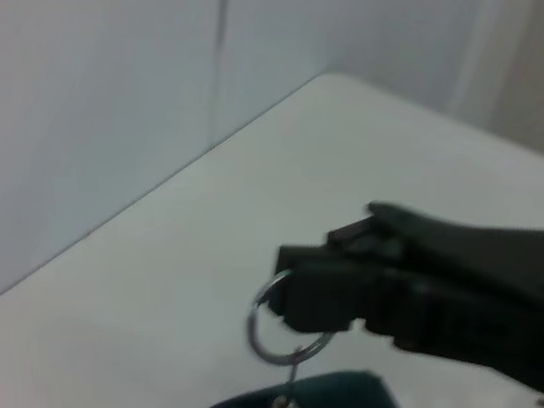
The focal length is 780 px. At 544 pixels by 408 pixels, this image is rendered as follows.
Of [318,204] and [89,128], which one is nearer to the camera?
[89,128]

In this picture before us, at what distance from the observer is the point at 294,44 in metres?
0.720

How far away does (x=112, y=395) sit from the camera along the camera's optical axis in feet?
1.570

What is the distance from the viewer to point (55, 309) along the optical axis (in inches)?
20.63

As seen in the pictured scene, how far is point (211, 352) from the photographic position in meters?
0.518

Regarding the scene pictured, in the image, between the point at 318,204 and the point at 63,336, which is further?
the point at 318,204

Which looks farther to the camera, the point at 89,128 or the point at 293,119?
the point at 293,119

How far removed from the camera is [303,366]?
0.515m

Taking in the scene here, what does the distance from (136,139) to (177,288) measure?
114 millimetres

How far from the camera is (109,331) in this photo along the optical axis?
1.696 feet

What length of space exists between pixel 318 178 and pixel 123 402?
285 millimetres

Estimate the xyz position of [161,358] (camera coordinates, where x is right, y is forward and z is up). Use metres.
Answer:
(-0.073, 0.507, -0.102)

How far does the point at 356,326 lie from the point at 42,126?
0.251 m

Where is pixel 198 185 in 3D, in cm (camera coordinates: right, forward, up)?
(-6.1, 65.0, 1.6)

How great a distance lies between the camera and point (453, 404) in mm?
512

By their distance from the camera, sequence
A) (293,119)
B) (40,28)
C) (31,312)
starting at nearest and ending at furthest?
1. (40,28)
2. (31,312)
3. (293,119)

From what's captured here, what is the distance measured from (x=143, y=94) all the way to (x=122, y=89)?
1.02 inches

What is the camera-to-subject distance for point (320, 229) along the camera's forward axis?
24.81 inches

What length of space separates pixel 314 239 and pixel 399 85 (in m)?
0.467

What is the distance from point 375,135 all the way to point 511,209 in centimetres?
14.3

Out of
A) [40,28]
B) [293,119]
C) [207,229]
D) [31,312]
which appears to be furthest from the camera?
[293,119]

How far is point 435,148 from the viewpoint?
0.748 metres

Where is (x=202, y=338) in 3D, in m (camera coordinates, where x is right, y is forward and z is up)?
(-0.047, 0.525, -0.091)
